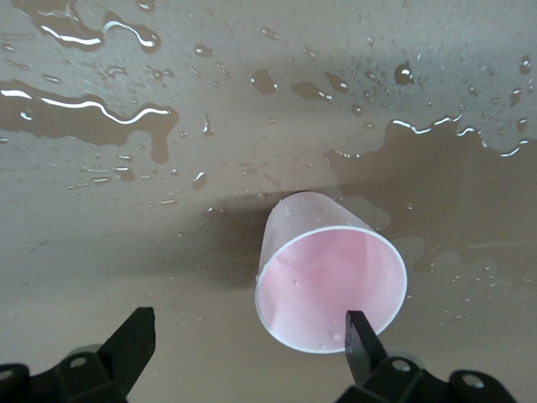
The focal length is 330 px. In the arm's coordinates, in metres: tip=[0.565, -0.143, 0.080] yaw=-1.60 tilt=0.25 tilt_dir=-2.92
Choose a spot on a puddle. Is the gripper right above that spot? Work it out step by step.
Puddle: at (38, 112)
Going straight down, the gripper lands at: (249, 250)
Offset right in the picture ≈ -0.128 m
Offset up in the picture ≈ 0.104 m
Picture right, in the arm's axes = (cos(yaw), sin(yaw)) = (cos(-1.60), sin(-1.60)) = (-0.029, -1.000)
Picture up, in the arm's axes = (-sin(yaw), cos(yaw)) = (1.000, -0.029)
Move = offset right * picture right + offset up * picture up = -0.128 * (-0.029, -1.000) + 0.104 * (1.000, -0.029) = (0.108, 0.125) m
Target = tip + move = (0.565, -0.143) + (0.108, 0.125) = (0.673, -0.018) m
Distance to move = sqrt(0.108^2 + 0.125^2) = 0.165 m
Lined up (within 0.02 m)? 0.165 >= 0.02, so no
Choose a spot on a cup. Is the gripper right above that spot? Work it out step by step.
Cup: at (327, 266)
Going straight down, the gripper lands at: (249, 250)
Offset right in the picture ≈ 0.055 m
Offset up in the picture ≈ -0.006 m
Picture right, in the arm's axes = (cos(yaw), sin(yaw)) = (cos(-1.60), sin(-1.60)) = (-0.029, -1.000)
Picture up, in the arm's axes = (-sin(yaw), cos(yaw)) = (1.000, -0.029)
Move = offset right * picture right + offset up * picture up = 0.055 * (-0.029, -1.000) + (-0.006) * (1.000, -0.029) = (-0.008, -0.055) m
Target = tip + move = (0.565, -0.143) + (-0.008, -0.055) = (0.557, -0.198) m
Distance to move = sqrt((-0.008)^2 + (-0.055)^2) = 0.056 m
Lined up (within 0.02 m)? 0.056 >= 0.02, so no
